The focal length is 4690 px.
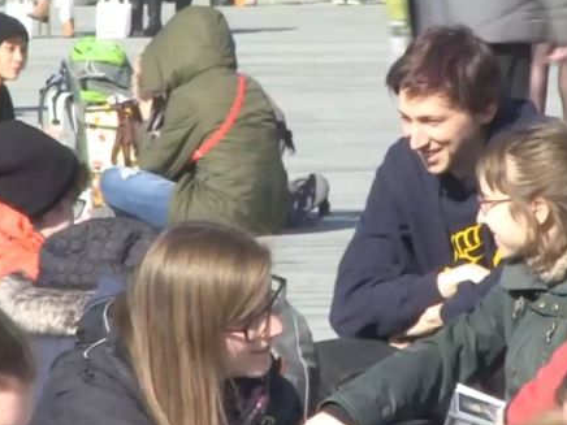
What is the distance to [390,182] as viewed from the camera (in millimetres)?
11913

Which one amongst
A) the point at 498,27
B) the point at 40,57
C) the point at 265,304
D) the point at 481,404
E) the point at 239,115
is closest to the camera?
the point at 265,304

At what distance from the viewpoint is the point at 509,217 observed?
10271 millimetres

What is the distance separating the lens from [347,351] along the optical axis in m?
11.6

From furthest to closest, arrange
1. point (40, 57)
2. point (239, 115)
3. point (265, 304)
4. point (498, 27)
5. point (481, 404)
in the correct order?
1. point (40, 57)
2. point (239, 115)
3. point (498, 27)
4. point (481, 404)
5. point (265, 304)

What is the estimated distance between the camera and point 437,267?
11959mm

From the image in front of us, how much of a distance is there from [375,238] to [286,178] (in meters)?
7.80

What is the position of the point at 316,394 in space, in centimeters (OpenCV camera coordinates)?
(8, 43, 1107)

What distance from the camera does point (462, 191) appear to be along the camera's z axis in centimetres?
1185

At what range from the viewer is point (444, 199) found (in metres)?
11.9

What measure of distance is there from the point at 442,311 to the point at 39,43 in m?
30.4

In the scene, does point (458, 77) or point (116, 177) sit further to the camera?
point (116, 177)

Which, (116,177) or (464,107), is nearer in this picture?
(464,107)

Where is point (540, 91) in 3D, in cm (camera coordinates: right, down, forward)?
(99, -47, 1811)

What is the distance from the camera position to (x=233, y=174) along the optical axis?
61.2ft

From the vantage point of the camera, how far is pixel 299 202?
20.3 metres

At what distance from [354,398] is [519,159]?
2.10ft

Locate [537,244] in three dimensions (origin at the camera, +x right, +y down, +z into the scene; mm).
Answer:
(552, 71, 10177)

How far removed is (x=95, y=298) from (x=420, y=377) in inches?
51.0

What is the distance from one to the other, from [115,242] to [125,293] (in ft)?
9.19

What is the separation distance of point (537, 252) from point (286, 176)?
32.2 ft

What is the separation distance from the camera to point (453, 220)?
1187cm

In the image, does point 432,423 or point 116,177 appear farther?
point 116,177
